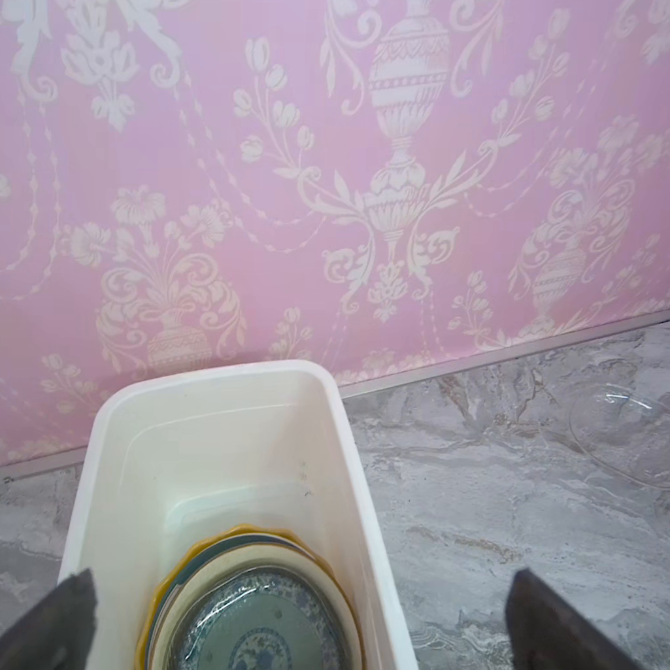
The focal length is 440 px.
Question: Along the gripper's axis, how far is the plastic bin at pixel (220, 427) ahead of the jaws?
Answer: around 33.0 centimetres

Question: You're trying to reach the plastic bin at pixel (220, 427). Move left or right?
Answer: left

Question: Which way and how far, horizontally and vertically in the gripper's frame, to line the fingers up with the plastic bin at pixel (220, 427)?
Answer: left: 8.6 centimetres, down: 20.6 centimetres

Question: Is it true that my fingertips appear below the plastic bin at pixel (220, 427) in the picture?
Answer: yes

